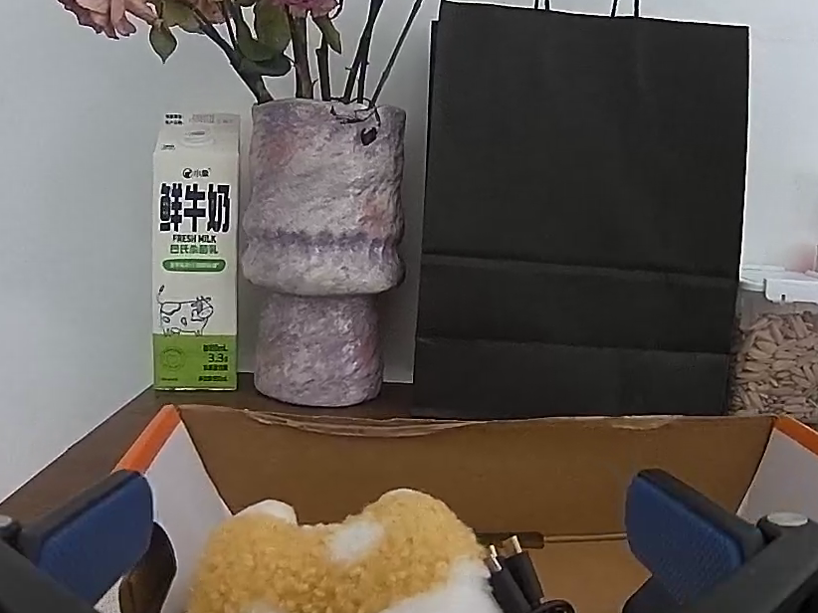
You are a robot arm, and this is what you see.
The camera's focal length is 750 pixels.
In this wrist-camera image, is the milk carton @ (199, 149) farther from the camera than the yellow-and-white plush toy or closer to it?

Farther.

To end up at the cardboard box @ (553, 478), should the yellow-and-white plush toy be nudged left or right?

Right.

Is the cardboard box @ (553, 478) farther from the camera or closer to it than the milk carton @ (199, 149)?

Closer.

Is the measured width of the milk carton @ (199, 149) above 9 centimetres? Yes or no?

No.

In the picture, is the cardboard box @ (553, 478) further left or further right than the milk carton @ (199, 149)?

Right.

